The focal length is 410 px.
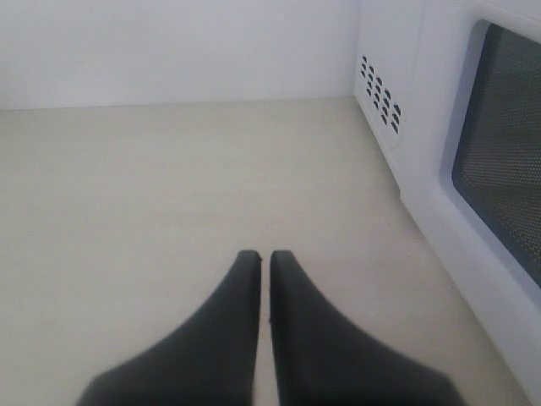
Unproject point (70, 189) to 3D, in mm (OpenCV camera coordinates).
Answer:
(-225, 6, 477)

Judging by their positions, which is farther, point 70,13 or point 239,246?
point 70,13

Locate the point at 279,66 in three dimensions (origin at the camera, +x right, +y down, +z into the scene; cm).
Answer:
(1.6, -17.8, 62.9)

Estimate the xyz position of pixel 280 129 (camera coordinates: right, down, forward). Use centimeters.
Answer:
(1.6, -7.6, 58.4)

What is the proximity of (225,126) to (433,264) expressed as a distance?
1.139 ft

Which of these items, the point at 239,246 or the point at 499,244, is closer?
the point at 499,244

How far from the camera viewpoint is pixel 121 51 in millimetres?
613

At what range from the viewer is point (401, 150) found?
423 mm

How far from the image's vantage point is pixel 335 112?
62.5 cm

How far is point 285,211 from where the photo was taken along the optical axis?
1.415 ft

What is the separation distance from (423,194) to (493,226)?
0.272ft

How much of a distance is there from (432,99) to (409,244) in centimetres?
13.2

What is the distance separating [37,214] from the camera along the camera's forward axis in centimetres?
44.0

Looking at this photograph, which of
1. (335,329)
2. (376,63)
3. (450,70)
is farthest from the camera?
(376,63)

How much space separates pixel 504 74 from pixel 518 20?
4.3cm

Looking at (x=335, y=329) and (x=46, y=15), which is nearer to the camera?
(x=335, y=329)

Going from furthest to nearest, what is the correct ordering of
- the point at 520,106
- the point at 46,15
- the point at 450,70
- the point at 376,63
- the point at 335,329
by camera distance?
the point at 46,15, the point at 376,63, the point at 450,70, the point at 520,106, the point at 335,329

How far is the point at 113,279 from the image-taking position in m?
0.36

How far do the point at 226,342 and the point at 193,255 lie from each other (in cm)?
32.3

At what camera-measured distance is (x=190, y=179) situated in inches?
19.12

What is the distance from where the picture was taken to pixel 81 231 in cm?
41.6

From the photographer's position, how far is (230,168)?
1.653ft

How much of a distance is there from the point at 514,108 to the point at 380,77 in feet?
0.76
